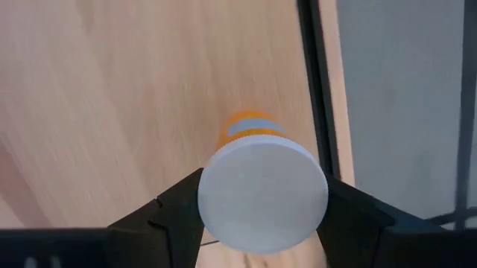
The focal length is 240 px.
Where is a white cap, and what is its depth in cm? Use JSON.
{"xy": [262, 194], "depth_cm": 8.3}
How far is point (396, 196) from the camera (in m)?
1.21
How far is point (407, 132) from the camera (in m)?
1.12
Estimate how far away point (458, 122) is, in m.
1.12
